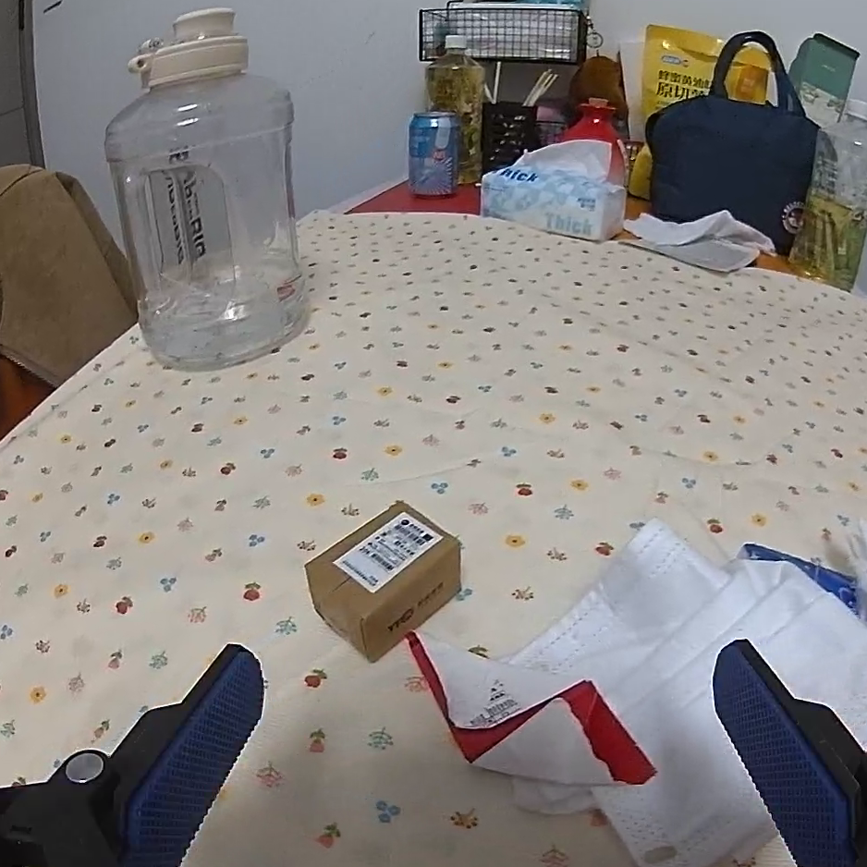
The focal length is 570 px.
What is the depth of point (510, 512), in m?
0.242
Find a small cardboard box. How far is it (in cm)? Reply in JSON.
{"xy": [395, 570], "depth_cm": 18.1}
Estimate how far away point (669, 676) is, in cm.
15.9
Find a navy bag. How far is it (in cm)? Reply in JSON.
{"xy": [724, 153], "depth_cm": 54.5}
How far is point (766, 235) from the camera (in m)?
0.587
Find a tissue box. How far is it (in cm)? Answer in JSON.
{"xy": [549, 200], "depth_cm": 51.4}
